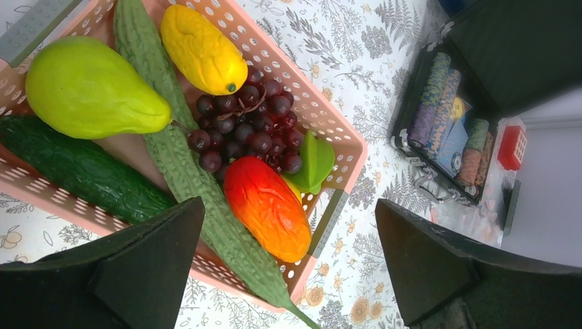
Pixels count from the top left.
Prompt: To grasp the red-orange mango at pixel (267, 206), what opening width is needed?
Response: 0.051 meters.

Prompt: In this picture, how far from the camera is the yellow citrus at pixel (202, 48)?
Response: 0.220 meters.

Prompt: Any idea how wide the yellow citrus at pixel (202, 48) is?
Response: 0.047 meters.

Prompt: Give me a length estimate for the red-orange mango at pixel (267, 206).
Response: 0.106 meters.

